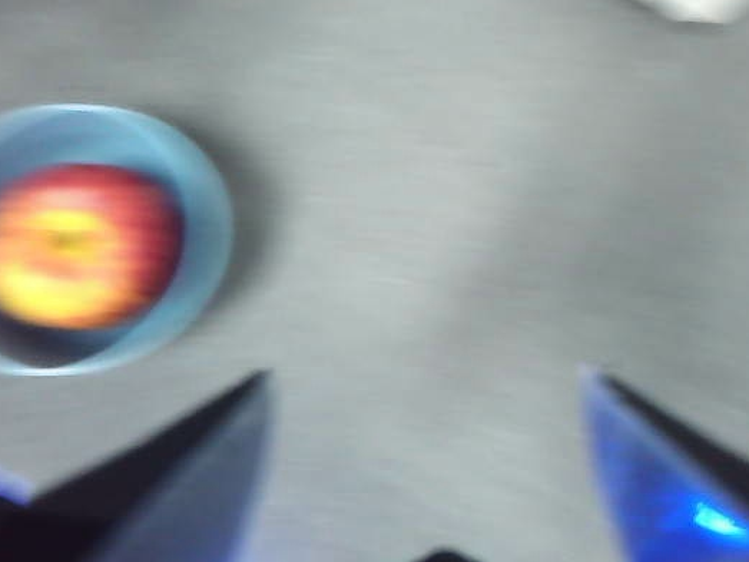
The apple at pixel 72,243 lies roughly 20.4 centimetres from the fingertips.
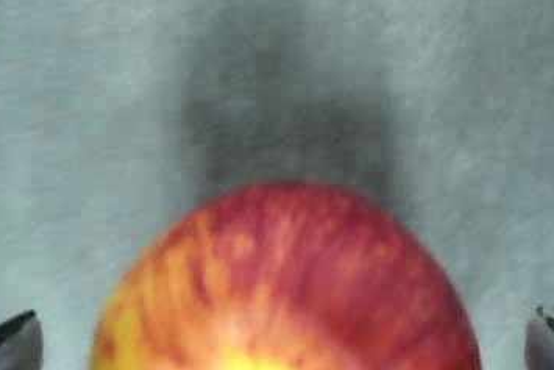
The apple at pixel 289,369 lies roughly 2.0 centimetres from the fingertips.
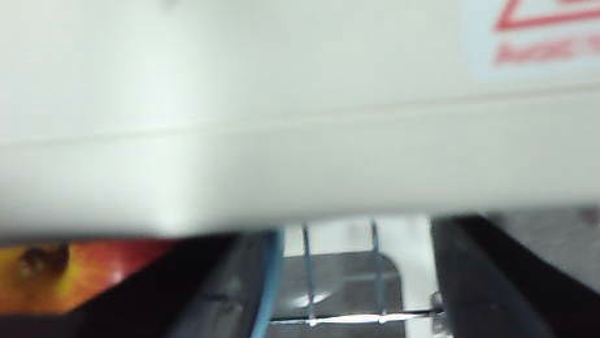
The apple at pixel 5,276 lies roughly 8.0 centimetres from the fingertips.
